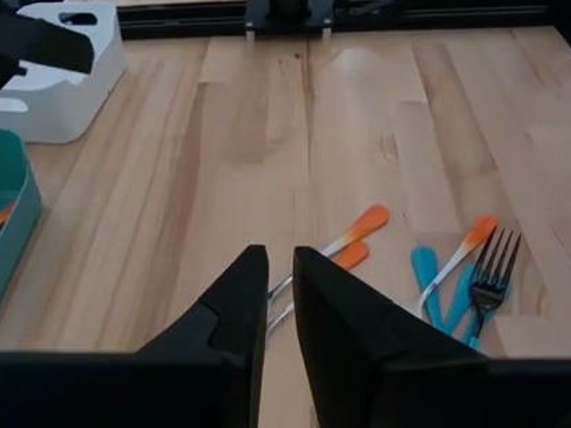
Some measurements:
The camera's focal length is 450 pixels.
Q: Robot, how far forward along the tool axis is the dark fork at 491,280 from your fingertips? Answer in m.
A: 0.215m
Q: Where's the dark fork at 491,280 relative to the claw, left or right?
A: right
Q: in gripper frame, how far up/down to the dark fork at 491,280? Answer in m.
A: 0.130m down
